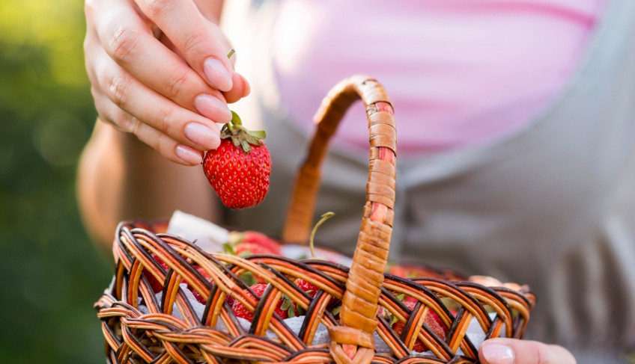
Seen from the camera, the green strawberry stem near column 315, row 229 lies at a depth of 13.7 inches.
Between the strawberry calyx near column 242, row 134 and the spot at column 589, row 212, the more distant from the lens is the spot at column 589, row 212.
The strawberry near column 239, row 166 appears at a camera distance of 13.9 inches.
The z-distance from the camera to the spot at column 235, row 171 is 13.9 inches.
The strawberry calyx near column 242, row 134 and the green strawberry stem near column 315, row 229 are 2.1 inches apart.
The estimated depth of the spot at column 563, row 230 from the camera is 21.1 inches.
